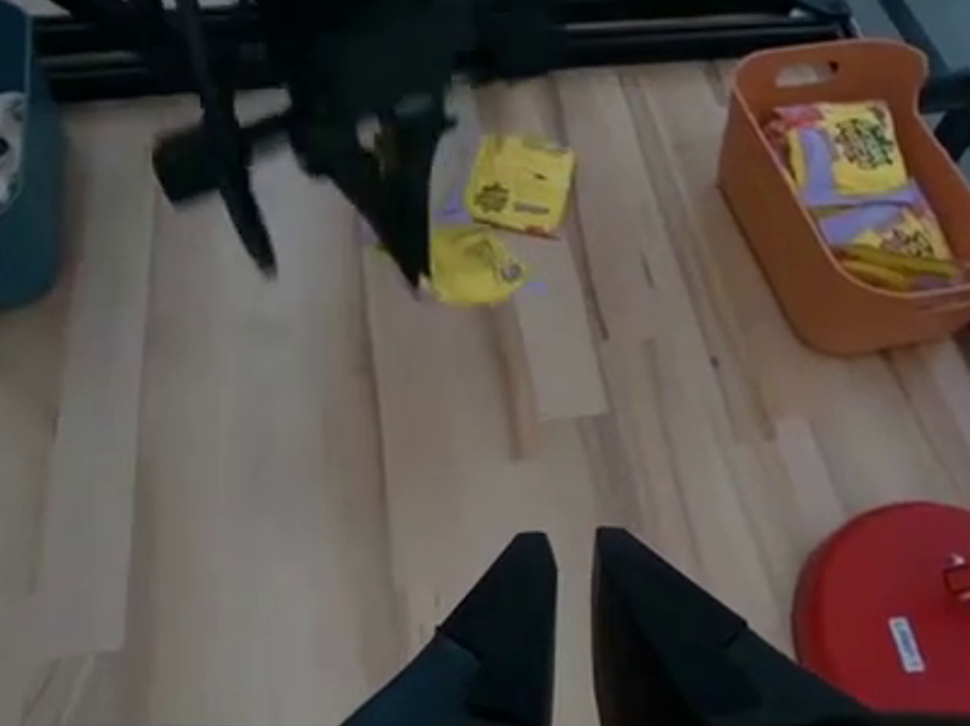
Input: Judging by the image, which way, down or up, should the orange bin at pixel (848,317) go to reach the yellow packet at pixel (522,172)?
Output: up
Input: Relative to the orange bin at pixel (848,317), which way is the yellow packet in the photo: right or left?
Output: left
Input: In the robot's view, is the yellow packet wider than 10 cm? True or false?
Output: False.
